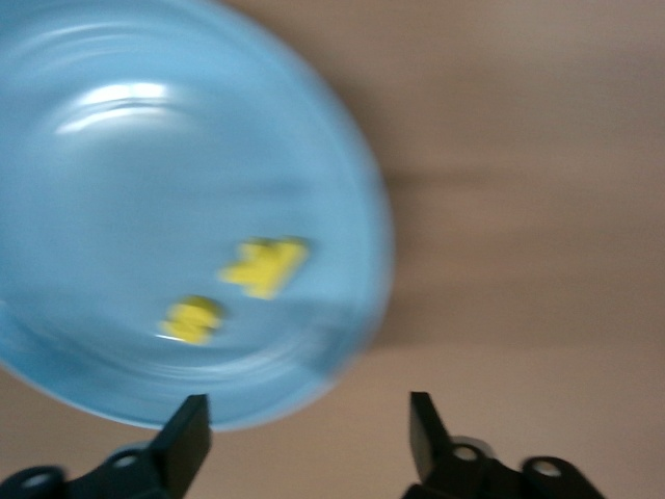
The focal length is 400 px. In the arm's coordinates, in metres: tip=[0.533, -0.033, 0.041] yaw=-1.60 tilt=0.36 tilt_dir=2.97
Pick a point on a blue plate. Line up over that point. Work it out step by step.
Blue plate: pixel (197, 246)
Spot straight below the gripper: (317, 356)
Gap right in the picture ≈ -0.055 m
Gap up in the picture ≈ 0.051 m
Picture right, in the arm's axes = (cos(yaw), sin(yaw)) = (cos(-1.60), sin(-1.60)) = (-0.029, -1.000)
Picture up, in the arm's axes = (-sin(yaw), cos(yaw)) = (1.000, -0.029)
Move = gap right × picture right + gap up × picture up = -0.055 × (-0.029, -1.000) + 0.051 × (1.000, -0.029) = (0.053, 0.054) m
Goal = tip + move = (0.533, -0.033) + (0.053, 0.054) = (0.586, 0.021) m
Length of the move = √(0.053² + 0.054²) = 0.076 m
Already lined up (within 0.02 m)? 0.076 ≥ 0.02, so no
